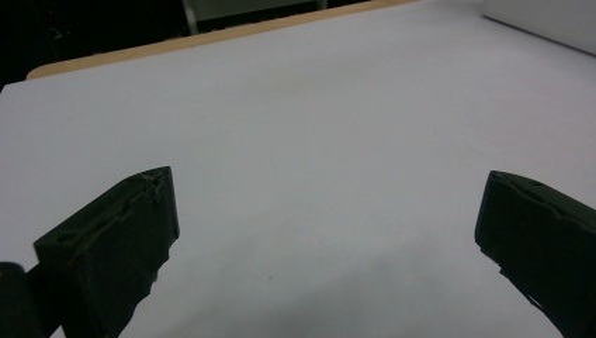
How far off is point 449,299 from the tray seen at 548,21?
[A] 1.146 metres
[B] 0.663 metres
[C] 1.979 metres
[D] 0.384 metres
D
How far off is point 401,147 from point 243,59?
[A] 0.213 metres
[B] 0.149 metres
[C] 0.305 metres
A
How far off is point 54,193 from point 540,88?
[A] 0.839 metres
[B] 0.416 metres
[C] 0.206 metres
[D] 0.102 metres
B
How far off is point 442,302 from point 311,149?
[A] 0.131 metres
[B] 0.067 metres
A
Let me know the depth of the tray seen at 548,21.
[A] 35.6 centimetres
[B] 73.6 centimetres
A
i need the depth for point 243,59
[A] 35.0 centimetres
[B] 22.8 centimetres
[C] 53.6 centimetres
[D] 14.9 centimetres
A
